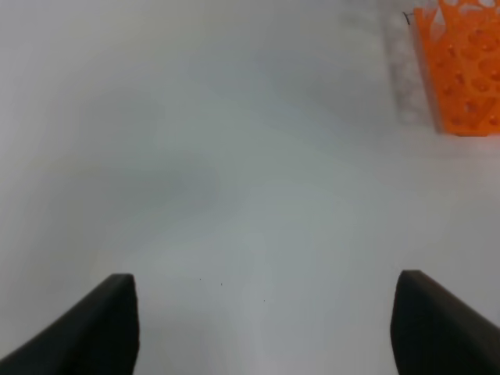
Determine how far the end effector tips are from the rack located at (461, 70).
0.347 metres
